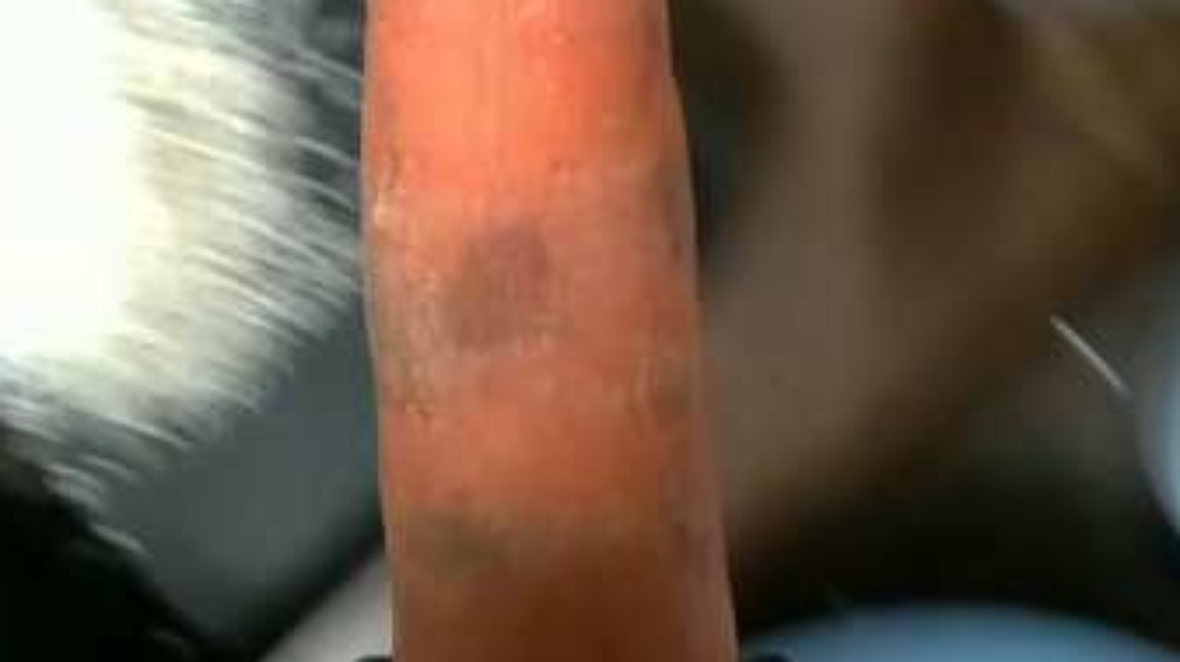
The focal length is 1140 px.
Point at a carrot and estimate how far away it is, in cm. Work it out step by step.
Pixel: (530, 285)
Opposite edges: (373, 330), (694, 306)
Apparent size = √((694 - 373)² + (330 - 306)²) = 322 px
True size ≈ 2.4 cm
Depth = focal length × true size / apparent size = 1140 × 2.4 / 322 = 8.5 cm
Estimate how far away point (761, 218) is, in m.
0.26
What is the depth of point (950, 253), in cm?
25.7
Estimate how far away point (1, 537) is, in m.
0.26
